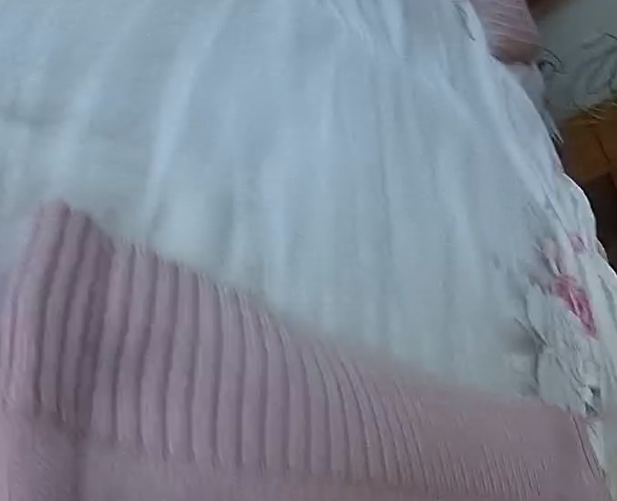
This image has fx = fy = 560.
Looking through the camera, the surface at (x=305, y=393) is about 0.202 meters away.
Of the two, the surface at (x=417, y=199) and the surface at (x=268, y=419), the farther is the surface at (x=417, y=199).
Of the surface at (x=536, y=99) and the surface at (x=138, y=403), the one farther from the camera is the surface at (x=536, y=99).
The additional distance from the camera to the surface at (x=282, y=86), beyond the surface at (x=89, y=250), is 0.158 meters.
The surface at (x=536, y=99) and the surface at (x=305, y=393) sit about 1.130 meters from each other.
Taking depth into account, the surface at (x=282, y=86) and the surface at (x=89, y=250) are 0.192 meters apart.
